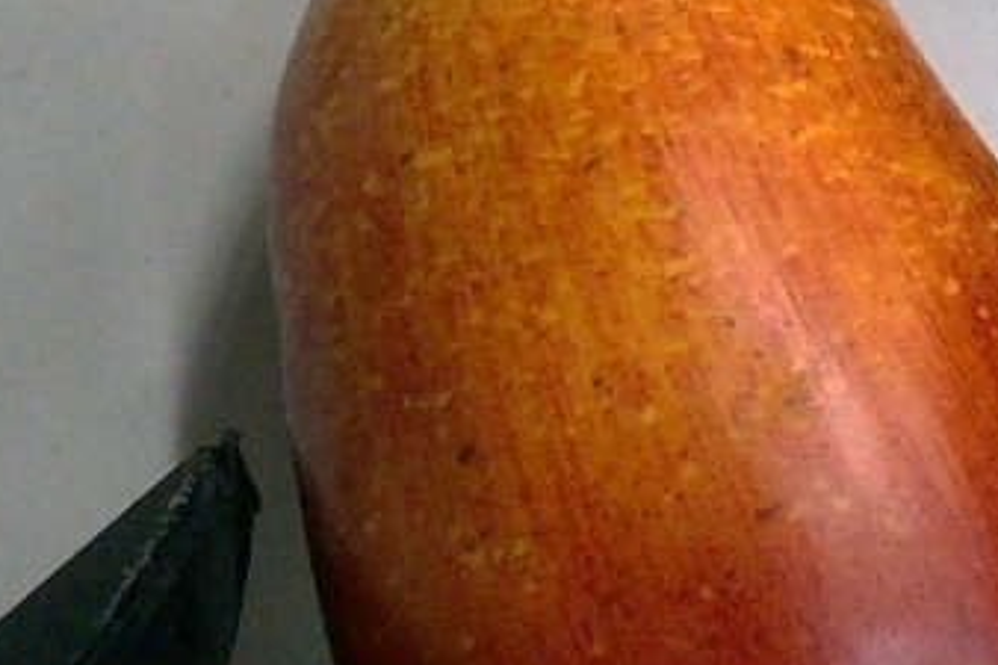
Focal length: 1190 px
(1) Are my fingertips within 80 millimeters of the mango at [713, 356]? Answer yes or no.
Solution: Yes.
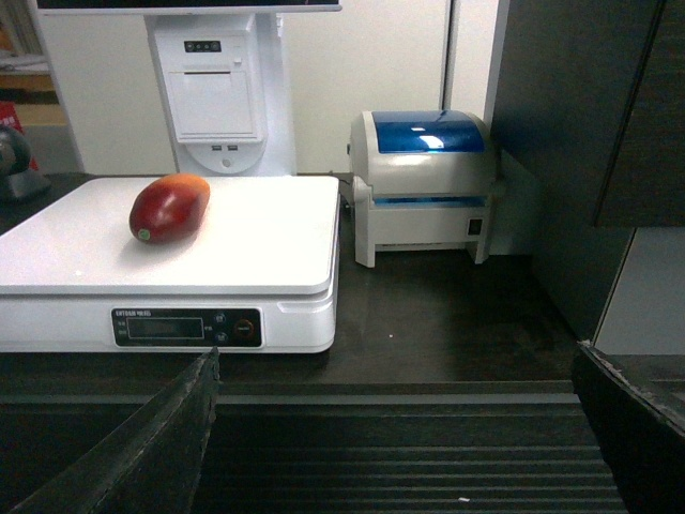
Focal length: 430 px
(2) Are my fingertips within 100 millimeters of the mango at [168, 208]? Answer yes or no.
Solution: No.
